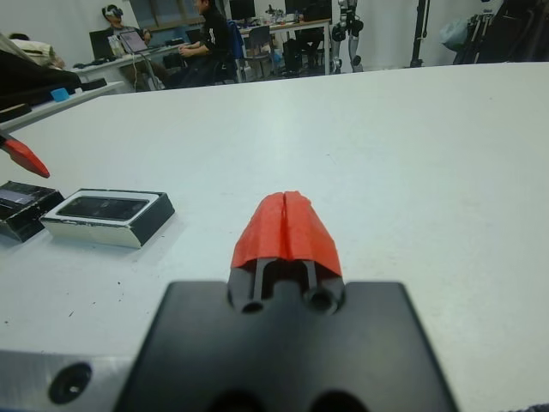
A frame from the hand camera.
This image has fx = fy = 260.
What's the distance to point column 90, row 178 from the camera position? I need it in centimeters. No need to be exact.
About 33cm from the camera.
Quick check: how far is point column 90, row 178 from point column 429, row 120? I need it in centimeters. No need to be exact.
Straight line: 46cm.
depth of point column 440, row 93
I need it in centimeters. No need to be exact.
46cm, roughly.
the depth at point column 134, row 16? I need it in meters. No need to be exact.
That's 3.21m.
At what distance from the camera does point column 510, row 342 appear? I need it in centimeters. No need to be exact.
About 11cm.
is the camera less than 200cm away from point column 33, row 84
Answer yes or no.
yes
